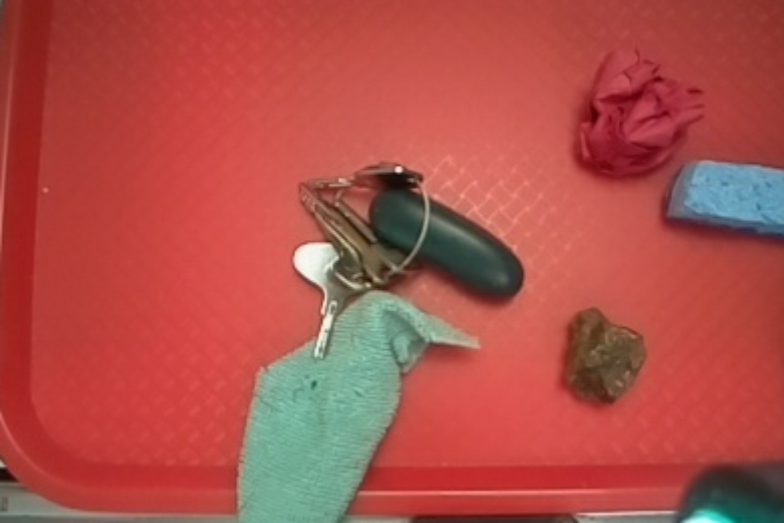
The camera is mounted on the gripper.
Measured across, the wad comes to 4.7cm.
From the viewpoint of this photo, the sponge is 27.6cm away.
